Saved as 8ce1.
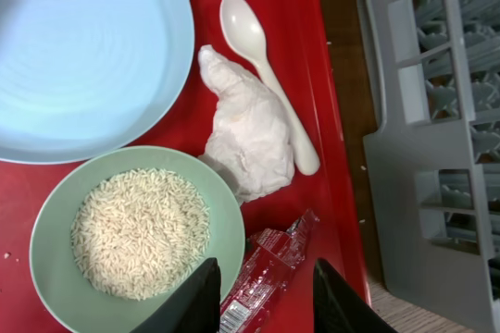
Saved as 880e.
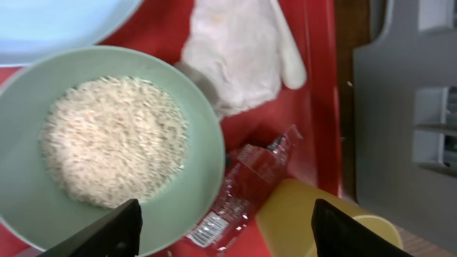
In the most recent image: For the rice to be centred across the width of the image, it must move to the right.
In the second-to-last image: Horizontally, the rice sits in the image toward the left.
